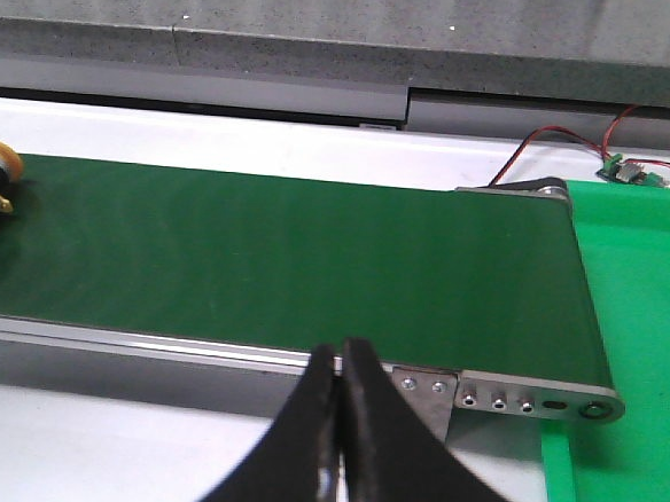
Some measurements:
(1) At what distance from the camera does the surface at (584, 440) appear? Tell me briefly.
Solution: 33.2 cm from the camera.
(2) At what distance from the camera does the surface at (197, 491) appear? Tell me briefly.
Solution: 31.2 cm from the camera.
(3) At what distance from the camera does the surface at (41, 235) appear? Tell me briefly.
Solution: 35.7 cm from the camera.
